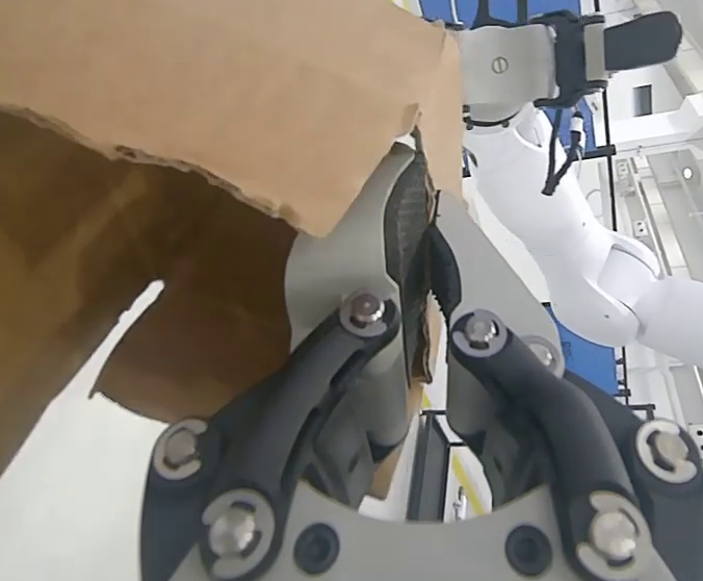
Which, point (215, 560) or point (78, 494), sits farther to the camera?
point (78, 494)

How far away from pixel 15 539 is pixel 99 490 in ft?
0.155

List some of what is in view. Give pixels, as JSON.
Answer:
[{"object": "carton panel", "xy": [134, 58]}]

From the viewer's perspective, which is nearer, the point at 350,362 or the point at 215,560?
the point at 215,560

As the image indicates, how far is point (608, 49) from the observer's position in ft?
0.638

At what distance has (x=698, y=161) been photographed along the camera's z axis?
5.793m

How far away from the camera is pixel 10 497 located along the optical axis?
0.821ft

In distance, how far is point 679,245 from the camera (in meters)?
5.690

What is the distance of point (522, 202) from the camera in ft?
1.320

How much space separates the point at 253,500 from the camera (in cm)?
7.0

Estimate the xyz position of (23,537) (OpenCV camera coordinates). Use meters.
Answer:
(-0.145, 0.109, 0.255)

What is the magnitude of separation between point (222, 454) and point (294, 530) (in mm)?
17

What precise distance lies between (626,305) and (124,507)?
45.7 cm

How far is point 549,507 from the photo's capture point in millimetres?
67

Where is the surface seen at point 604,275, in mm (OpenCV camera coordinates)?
(259, -12, 485)

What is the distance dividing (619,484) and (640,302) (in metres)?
0.502

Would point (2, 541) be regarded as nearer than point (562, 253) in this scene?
Yes

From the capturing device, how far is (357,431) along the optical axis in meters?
0.095
